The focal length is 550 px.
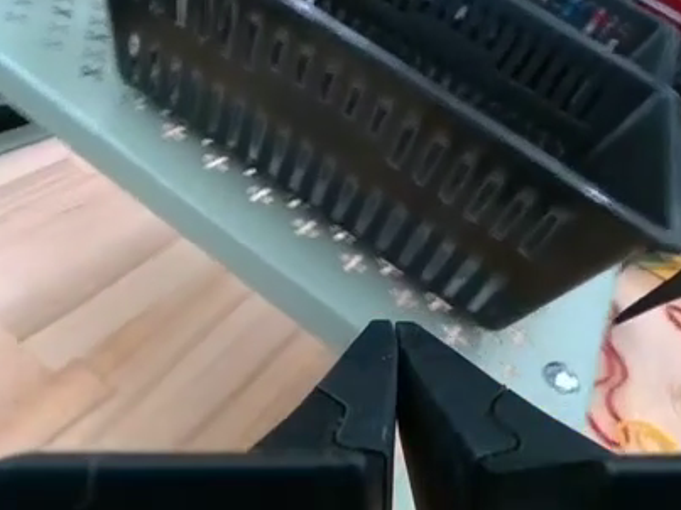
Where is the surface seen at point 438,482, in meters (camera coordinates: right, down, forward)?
(0.013, 0.031, 0.074)

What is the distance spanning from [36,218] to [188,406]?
142 mm

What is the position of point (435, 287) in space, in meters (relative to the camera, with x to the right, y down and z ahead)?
(0.025, 0.009, 0.145)

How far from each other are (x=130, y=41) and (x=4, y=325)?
0.17 metres

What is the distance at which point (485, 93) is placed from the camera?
0.21 metres

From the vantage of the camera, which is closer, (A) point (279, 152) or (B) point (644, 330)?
(A) point (279, 152)

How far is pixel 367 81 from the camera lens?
11.9 cm

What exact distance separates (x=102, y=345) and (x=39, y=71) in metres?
0.15

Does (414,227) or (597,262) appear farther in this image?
(414,227)

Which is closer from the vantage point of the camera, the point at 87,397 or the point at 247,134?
the point at 247,134

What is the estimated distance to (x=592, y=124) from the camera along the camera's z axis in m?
0.20

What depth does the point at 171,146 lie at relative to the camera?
0.500ft

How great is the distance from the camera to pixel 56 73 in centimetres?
15.6

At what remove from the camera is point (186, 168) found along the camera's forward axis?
0.487 ft

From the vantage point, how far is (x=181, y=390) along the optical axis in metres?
0.27

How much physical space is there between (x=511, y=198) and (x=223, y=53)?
0.255 ft

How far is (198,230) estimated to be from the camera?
0.476 ft
